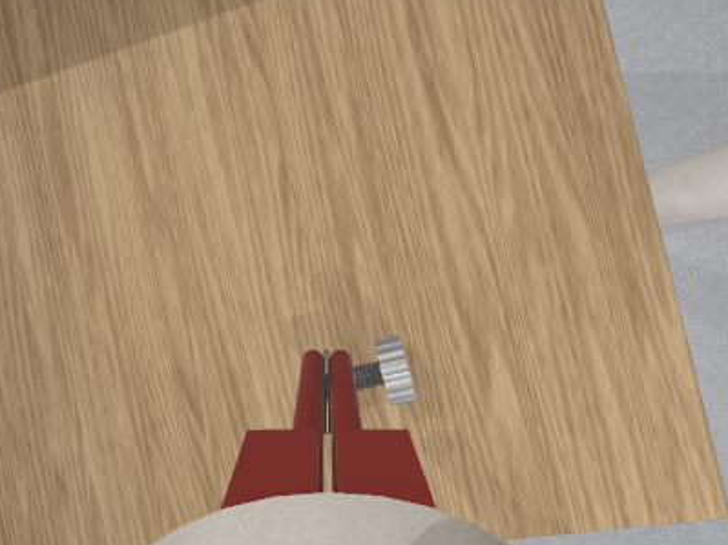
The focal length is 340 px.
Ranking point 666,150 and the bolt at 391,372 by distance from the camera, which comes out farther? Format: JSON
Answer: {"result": "point 666,150"}
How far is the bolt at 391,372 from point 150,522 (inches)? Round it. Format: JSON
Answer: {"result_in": 11}
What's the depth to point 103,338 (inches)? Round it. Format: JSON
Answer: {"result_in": 11}
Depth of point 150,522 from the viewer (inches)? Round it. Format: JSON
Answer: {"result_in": 11}
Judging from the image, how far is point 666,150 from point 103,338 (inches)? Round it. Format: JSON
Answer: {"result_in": 49}
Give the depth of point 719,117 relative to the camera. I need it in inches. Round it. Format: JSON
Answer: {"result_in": 37}
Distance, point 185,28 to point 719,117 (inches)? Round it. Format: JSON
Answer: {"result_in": 48}
